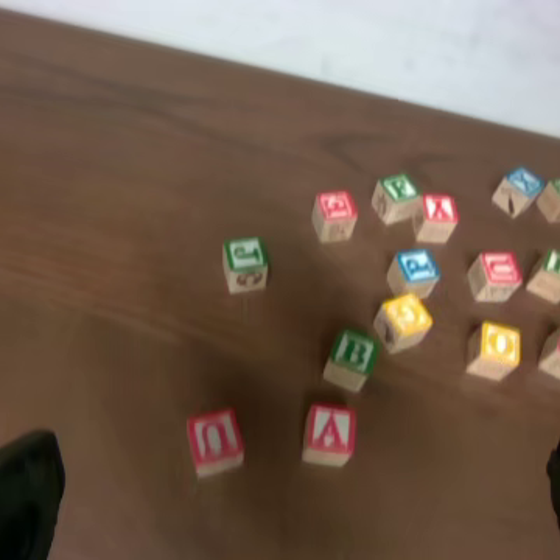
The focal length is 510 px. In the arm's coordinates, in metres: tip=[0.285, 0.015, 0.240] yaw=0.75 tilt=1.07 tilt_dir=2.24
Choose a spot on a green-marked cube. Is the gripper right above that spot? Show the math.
Green-marked cube: at (355, 347)
Where the gripper would land: below the picture
Offset right in the picture ≈ 0.071 m
Offset up in the picture ≈ 0.142 m
Picture right, in the arm's axes = (cos(yaw), sin(yaw)) = (cos(0.75), sin(0.75)) = (0.732, 0.682)
Picture up, in the arm's axes = (-sin(yaw), cos(yaw)) = (-0.682, 0.732)
Move = offset right × picture right + offset up × picture up = 0.071 × (0.732, 0.682) + 0.142 × (-0.682, 0.732) = (-0.045, 0.152) m
Target = tip + move = (0.285, 0.015) + (-0.045, 0.152) = (0.240, 0.167) m
Distance to move = √((-0.045)² + 0.152²) = 0.159 m
Lined up (within 0.02 m)? 0.159 ≥ 0.02, so no
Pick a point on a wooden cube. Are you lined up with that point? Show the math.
Wooden cube: at (213, 433)
Where the gripper would land: below the picture
Offset right in the picture ≈ -0.023 m
Offset up in the picture ≈ 0.076 m
Picture right, in the arm's axes = (cos(yaw), sin(yaw)) = (cos(0.75), sin(0.75)) = (0.732, 0.682)
Picture up, in the arm's axes = (-sin(yaw), cos(yaw)) = (-0.682, 0.732)
Move = offset right × picture right + offset up × picture up = -0.023 × (0.732, 0.682) + 0.076 × (-0.682, 0.732) = (-0.069, 0.040) m
Target = tip + move = (0.285, 0.015) + (-0.069, 0.040) = (0.216, 0.055) m
Distance to move = √((-0.069)² + 0.040²) = 0.080 m
Lined up (within 0.02 m)? 0.080 ≥ 0.02, so no
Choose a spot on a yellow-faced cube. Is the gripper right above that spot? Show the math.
Yellow-faced cube: at (493, 344)
Where the gripper would land: below the picture
Offset right in the picture ≈ 0.177 m
Offset up in the picture ≈ 0.152 m
Picture right, in the arm's axes = (cos(yaw), sin(yaw)) = (cos(0.75), sin(0.75)) = (0.732, 0.682)
Picture up, in the arm's axes = (-sin(yaw), cos(yaw)) = (-0.682, 0.732)
Move = offset right × picture right + offset up × picture up = 0.177 × (0.732, 0.682) + 0.152 × (-0.682, 0.732) = (0.026, 0.232) m
Target = tip + move = (0.285, 0.015) + (0.026, 0.232) = (0.311, 0.247) m
Distance to move = √(0.026² + 0.232²) = 0.233 m
Lined up (within 0.02 m)? 0.233 ≥ 0.02, so no
